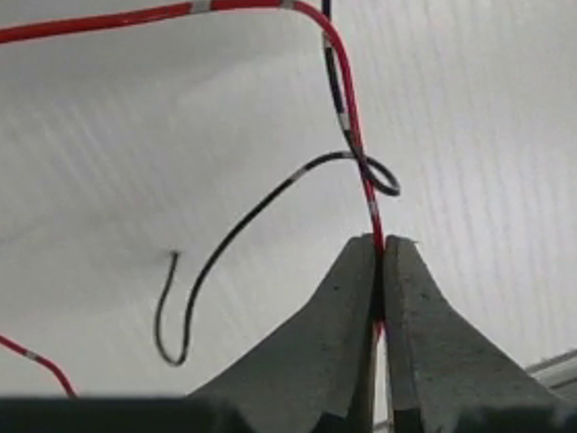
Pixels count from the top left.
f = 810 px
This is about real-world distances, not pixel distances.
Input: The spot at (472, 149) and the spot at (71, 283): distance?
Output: 11.0cm
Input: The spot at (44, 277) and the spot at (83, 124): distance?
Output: 4.5cm
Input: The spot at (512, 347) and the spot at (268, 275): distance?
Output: 8.7cm
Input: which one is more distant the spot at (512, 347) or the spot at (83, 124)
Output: the spot at (512, 347)
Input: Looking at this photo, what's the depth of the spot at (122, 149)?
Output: 19.6cm
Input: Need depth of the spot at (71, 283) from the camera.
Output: 21.6cm
